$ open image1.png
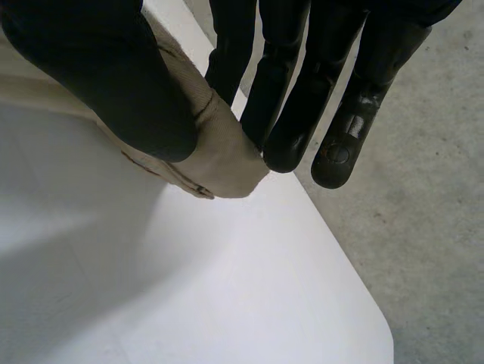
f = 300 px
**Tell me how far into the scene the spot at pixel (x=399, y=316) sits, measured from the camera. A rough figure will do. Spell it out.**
five hundred seventy-eight millimetres

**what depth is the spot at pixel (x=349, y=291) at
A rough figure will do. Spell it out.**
five hundred twenty-four millimetres

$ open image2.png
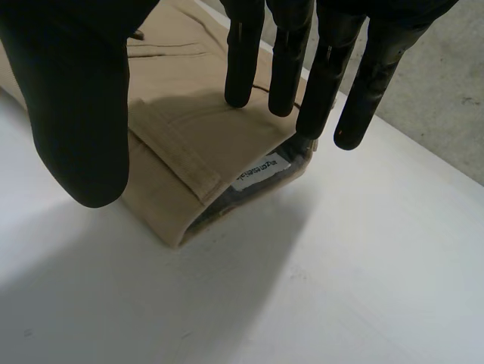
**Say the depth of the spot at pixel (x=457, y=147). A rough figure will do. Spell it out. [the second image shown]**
five hundred sixty-five millimetres

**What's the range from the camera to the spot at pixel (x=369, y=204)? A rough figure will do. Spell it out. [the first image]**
five hundred ninety-seven millimetres

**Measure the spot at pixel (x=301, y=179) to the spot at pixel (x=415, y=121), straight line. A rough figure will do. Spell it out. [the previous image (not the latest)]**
two hundred forty-two millimetres

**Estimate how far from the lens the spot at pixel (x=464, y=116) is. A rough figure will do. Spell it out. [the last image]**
five hundred forty-four millimetres

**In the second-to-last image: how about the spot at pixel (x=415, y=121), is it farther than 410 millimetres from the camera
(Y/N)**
Y

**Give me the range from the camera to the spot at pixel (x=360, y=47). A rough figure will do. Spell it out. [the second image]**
five hundred eighty millimetres

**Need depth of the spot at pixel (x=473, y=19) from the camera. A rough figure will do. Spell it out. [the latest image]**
four hundred ninety-six millimetres

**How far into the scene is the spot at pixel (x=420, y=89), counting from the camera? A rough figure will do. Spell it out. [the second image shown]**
five hundred sixty-two millimetres

